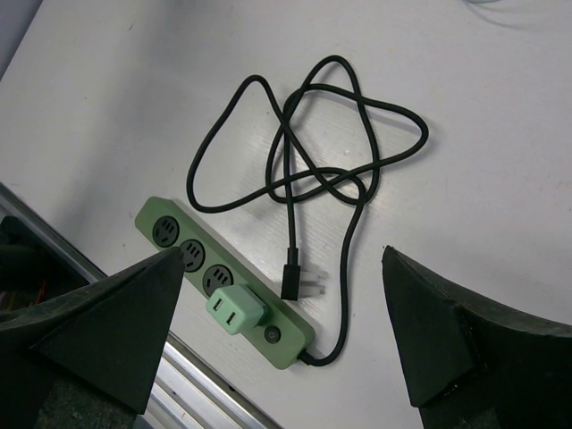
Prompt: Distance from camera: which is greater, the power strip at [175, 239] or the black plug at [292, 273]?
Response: the power strip

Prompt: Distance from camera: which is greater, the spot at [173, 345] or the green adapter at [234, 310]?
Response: the spot at [173, 345]

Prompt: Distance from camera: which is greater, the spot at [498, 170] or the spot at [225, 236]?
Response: the spot at [225, 236]

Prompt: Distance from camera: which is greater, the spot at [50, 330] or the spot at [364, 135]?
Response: the spot at [364, 135]

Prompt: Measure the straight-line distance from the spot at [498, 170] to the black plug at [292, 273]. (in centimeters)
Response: approx. 21.7 cm

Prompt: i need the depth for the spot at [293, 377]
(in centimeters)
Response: approx. 36.0 cm

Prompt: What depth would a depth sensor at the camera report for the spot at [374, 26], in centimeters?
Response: approx. 39.0 cm

